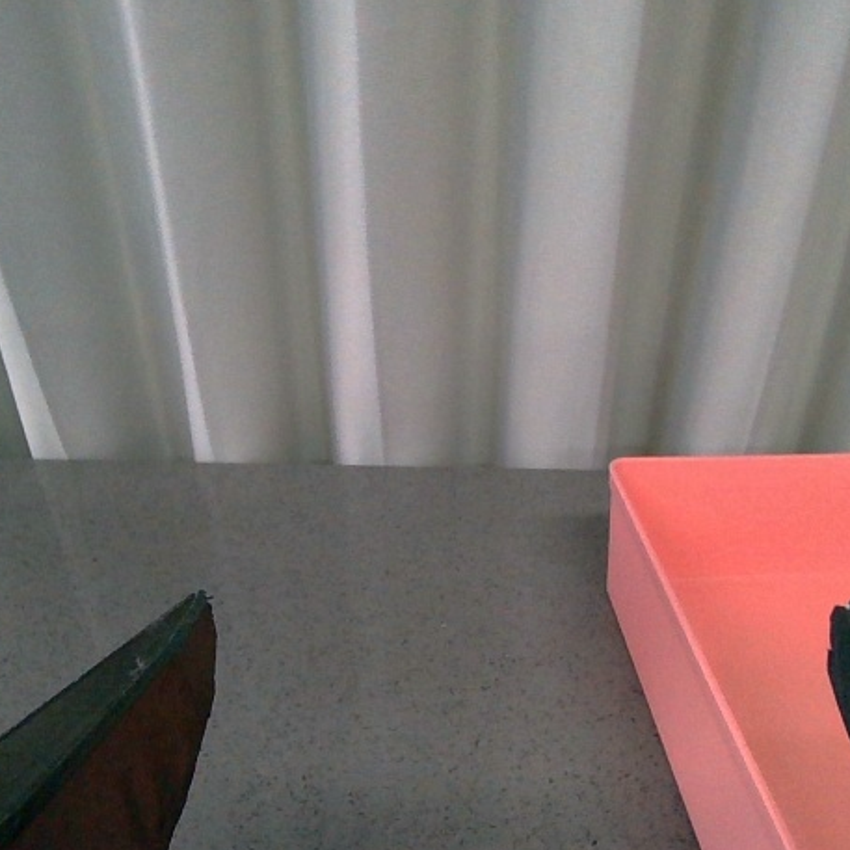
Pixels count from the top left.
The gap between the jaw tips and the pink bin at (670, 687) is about 33 centimetres.
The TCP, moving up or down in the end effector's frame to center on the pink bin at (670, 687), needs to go 24 centimetres down.
